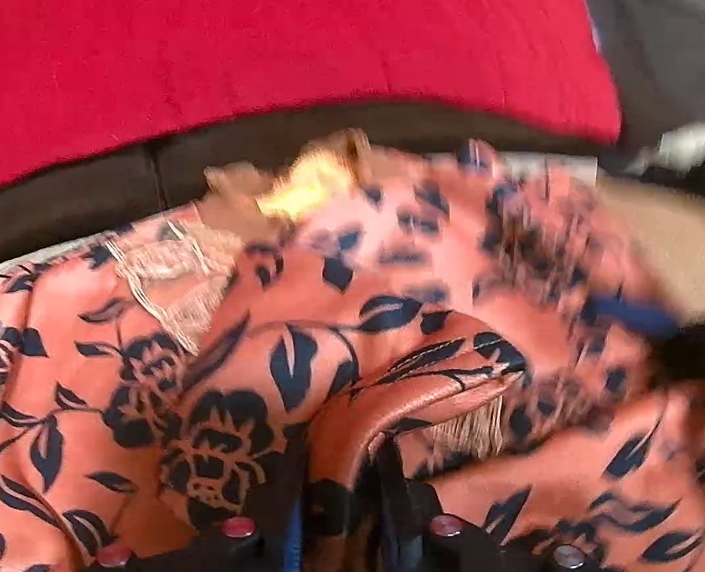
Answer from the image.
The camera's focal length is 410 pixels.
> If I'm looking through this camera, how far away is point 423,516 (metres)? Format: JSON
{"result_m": 0.073}
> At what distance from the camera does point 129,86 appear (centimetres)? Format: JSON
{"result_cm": 22.1}
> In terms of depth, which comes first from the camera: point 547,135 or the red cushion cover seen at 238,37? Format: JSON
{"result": "red cushion cover seen at 238,37"}
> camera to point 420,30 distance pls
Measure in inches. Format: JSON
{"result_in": 11.1}
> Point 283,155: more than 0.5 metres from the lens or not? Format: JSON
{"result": false}
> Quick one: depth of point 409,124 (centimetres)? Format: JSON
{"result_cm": 31.6}
